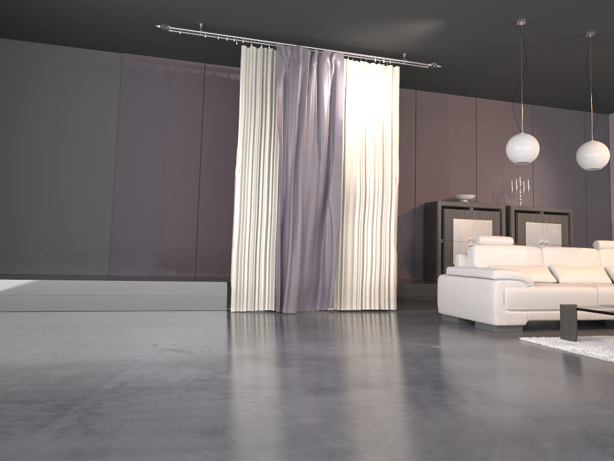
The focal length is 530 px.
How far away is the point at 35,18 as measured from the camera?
5577mm

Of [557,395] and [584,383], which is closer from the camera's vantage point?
[557,395]

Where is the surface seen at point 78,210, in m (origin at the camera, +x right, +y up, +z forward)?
(-2.68, -0.07, 6.23)

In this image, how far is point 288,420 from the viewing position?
6.56ft

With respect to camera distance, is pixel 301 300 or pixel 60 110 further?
pixel 60 110

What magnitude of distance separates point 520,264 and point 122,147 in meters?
4.69

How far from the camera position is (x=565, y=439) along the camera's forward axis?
1877mm

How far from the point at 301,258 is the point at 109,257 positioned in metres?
2.39

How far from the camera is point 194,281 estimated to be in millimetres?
5549

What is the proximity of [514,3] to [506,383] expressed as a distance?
12.2 ft

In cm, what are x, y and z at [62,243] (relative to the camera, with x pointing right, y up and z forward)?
(-284, -45, 615)

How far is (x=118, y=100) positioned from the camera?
6463 millimetres

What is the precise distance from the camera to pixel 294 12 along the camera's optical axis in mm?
5271

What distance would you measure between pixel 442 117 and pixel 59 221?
5299 mm

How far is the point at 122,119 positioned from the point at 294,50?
2.30m

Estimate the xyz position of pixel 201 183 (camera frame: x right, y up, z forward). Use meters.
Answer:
(-1.33, 0.26, 6.65)

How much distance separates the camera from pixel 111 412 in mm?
2036

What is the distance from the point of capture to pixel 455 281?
5078 mm

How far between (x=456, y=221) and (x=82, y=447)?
20.3 ft

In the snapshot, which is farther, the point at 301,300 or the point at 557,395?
the point at 301,300

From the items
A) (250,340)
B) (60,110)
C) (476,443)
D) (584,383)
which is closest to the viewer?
(476,443)

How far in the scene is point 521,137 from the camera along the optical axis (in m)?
5.09

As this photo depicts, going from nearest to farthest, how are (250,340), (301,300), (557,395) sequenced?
1. (557,395)
2. (250,340)
3. (301,300)
